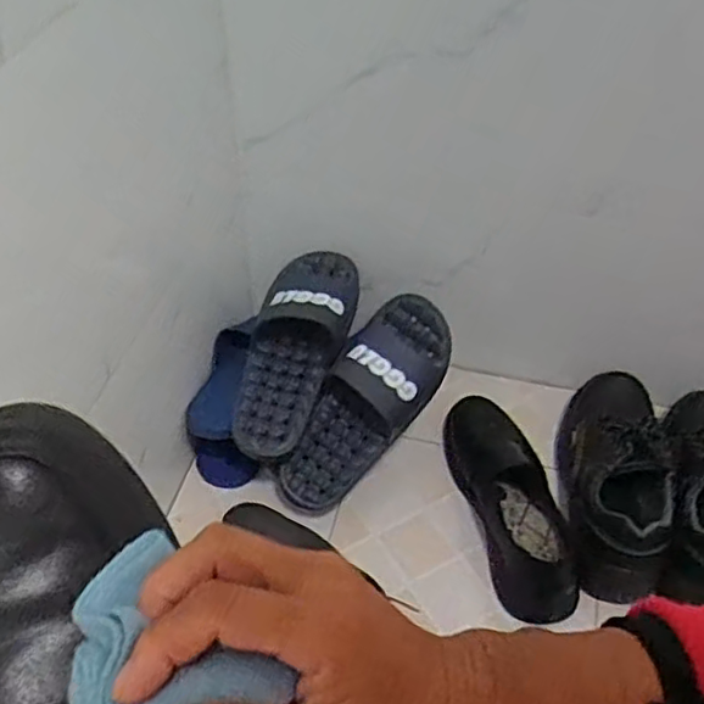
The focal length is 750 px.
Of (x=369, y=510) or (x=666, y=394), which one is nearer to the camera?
(x=369, y=510)

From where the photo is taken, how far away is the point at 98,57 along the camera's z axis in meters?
0.816

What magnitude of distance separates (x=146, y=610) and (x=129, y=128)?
750mm

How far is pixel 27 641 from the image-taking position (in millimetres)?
254

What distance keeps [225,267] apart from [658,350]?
578mm

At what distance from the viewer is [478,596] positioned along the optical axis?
857 mm

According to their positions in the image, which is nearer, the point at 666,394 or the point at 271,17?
the point at 271,17

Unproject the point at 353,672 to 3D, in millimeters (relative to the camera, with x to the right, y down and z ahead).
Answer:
(0, 105, 244)

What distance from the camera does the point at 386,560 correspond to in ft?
2.862

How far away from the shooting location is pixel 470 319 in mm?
1031

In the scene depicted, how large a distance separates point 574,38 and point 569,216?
191 millimetres

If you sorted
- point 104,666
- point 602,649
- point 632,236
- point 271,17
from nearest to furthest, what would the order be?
point 104,666
point 602,649
point 271,17
point 632,236

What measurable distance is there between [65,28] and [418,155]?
0.418 metres

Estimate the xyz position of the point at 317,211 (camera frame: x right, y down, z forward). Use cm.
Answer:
(-4.6, -18.2, 96.6)

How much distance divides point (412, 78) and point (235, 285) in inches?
14.92

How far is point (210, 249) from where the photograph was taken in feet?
3.279

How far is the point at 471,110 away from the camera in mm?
812

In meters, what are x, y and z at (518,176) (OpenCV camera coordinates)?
(0.187, -0.200, 0.867)

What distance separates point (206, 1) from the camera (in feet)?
2.503

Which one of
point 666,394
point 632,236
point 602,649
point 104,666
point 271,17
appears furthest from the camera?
point 666,394

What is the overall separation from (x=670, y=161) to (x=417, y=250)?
0.308 m

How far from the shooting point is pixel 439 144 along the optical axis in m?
0.865
